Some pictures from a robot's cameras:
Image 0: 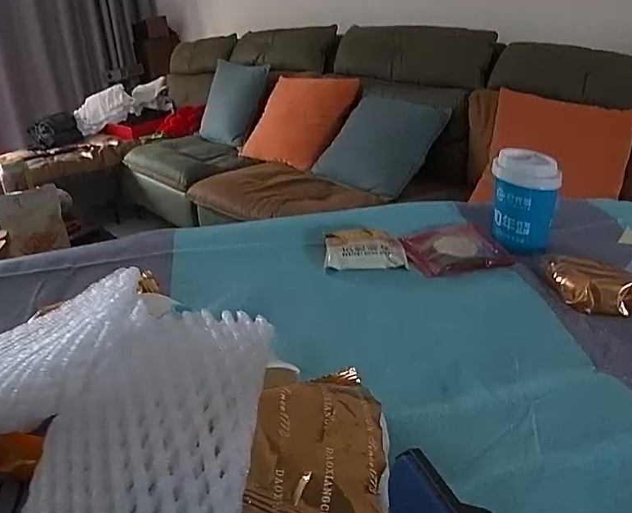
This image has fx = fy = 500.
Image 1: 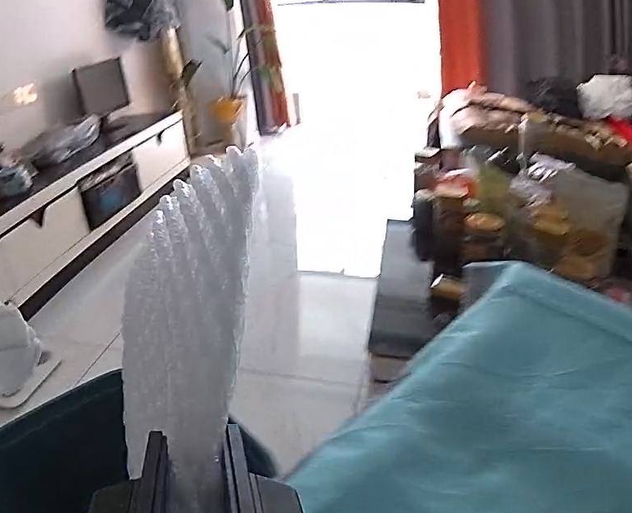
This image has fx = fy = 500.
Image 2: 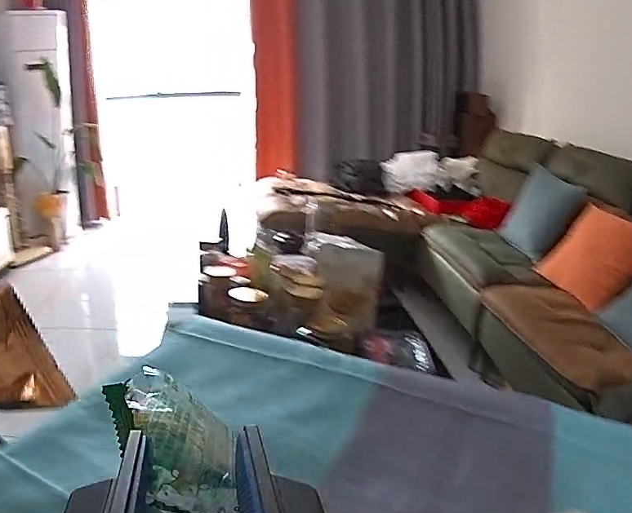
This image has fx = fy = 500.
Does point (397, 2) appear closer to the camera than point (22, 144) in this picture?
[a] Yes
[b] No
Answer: b
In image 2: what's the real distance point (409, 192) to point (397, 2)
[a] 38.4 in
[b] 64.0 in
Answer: b
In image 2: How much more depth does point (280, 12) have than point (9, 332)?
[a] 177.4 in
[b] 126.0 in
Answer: b
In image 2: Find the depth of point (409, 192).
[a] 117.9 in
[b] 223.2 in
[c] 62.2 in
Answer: a
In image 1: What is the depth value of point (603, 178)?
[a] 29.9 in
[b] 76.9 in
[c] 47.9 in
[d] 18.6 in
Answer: b
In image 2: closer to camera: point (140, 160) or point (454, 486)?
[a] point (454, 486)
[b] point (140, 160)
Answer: a
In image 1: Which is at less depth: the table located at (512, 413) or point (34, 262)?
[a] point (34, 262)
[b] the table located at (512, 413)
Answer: b
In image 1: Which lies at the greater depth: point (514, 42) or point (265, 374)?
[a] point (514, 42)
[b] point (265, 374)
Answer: a
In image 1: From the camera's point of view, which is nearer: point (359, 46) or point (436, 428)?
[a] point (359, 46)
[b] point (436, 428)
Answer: b
